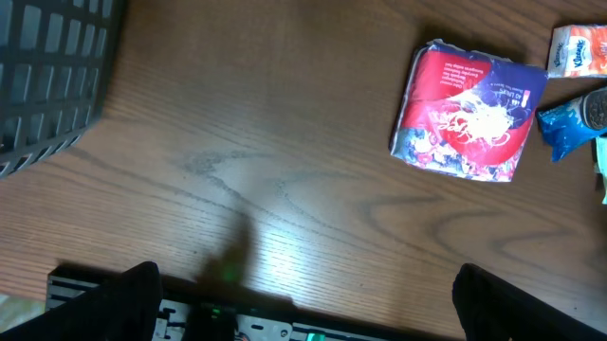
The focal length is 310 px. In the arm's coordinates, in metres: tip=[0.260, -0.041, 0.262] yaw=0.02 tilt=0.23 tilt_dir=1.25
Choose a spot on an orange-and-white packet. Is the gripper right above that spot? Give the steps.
Orange-and-white packet: at (579, 47)
Where the gripper would land: (286, 145)
Gap right in the image: about 0.308 m
Gap up in the image: about 0.108 m
Image right, in the arm's axes = (cos(yaw), sin(yaw)) = (cos(0.02), sin(0.02)) = (1.000, 0.020)
Image up, in the arm's axes = (-sin(yaw), cos(yaw)) = (-0.020, 1.000)
Move = gap right * image right + gap up * image up = 0.308 * (1.000, 0.020) + 0.108 * (-0.020, 1.000) = (0.306, 0.114) m
New position = tip + move = (0.260, -0.041) + (0.306, 0.114) = (0.566, 0.073) m
Length of the move = sqrt(0.306^2 + 0.114^2) = 0.327 m
Lined up (within 0.02 m)? 0.327 >= 0.02, so no
